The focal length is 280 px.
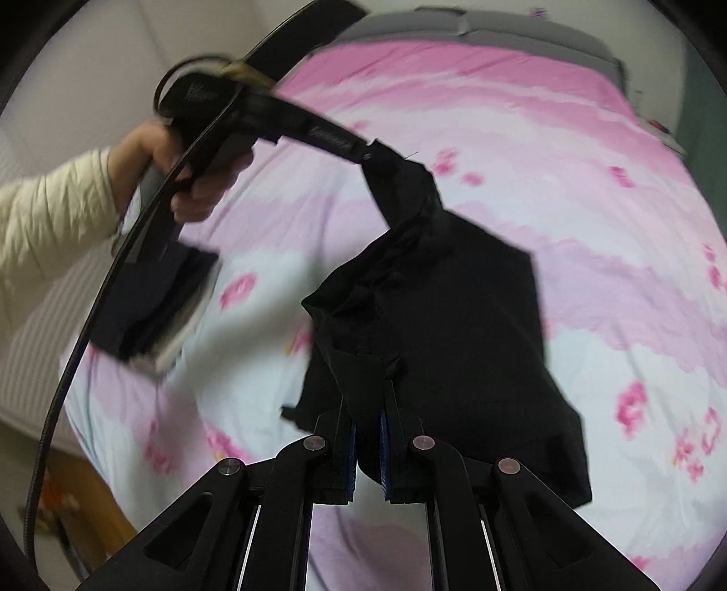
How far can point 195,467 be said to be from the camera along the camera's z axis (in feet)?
0.947

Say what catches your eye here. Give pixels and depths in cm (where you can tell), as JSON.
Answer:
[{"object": "grey headboard", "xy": [522, 27]}, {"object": "black cable", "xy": [86, 330]}, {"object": "black pants", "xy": [454, 328], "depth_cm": 18.4}]

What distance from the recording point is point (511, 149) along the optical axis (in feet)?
1.333

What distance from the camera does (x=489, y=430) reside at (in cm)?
15.5

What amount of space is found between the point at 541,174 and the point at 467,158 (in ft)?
0.434

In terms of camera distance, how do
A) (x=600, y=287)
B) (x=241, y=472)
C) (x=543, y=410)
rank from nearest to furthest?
(x=241, y=472) < (x=543, y=410) < (x=600, y=287)

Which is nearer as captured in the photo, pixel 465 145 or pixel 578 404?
pixel 578 404

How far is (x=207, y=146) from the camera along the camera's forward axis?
116 mm

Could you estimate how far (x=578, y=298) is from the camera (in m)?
0.284

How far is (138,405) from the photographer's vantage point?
1.203ft

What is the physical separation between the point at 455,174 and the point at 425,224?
23.8 cm

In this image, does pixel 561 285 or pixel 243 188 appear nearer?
pixel 561 285

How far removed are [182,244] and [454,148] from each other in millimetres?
511

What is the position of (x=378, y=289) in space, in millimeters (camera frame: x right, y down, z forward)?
(8, -17, 215)

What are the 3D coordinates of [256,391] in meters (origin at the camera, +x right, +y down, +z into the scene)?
(-0.136, 0.097, 0.316)

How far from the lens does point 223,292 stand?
0.402m

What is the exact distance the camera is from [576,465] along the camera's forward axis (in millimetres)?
136

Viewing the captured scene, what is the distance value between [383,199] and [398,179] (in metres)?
0.023
